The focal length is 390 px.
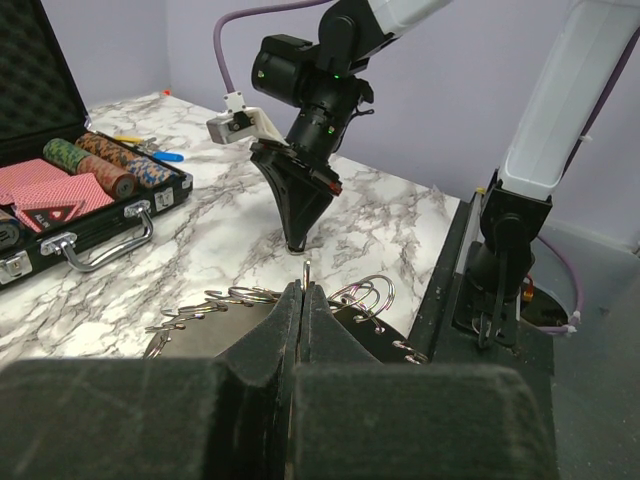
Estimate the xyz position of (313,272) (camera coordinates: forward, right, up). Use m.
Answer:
(0.479, -0.011, -0.034)

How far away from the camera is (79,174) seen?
1.593 feet

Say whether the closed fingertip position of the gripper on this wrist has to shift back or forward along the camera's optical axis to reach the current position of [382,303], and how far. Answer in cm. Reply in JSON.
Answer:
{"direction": "forward", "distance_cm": 30.7}

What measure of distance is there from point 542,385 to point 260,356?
16.25 inches

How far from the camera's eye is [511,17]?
1.976 feet

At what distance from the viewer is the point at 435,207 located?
68.0cm

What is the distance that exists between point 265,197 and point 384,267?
21.5cm

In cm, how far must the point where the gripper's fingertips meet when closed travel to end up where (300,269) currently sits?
33.0

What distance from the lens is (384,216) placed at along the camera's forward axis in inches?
24.49

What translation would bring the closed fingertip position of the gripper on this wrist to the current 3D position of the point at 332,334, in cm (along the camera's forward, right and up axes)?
(-5.4, 0.9, -0.3)

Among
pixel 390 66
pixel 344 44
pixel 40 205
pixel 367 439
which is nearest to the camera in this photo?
pixel 367 439

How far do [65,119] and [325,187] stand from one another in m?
0.423

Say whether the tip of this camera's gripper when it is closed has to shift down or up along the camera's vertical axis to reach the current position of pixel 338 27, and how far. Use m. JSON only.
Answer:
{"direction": "up", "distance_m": 0.231}

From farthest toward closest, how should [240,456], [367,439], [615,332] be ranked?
[615,332] → [240,456] → [367,439]

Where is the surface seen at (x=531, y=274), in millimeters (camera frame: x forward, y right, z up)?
(566, 304, -43)

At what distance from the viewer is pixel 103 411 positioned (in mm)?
31

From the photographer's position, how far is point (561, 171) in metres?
0.388

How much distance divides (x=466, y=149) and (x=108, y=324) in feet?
2.111

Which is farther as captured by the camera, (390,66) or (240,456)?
(390,66)

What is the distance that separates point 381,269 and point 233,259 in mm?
187

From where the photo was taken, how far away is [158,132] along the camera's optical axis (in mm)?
722

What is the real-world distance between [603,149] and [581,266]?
0.646ft

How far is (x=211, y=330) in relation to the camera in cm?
15.9

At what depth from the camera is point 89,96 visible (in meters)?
0.761

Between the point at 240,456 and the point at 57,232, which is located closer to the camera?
the point at 240,456

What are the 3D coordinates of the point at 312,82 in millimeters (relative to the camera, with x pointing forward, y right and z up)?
(426, -11, 177)

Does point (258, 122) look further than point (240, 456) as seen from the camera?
Yes
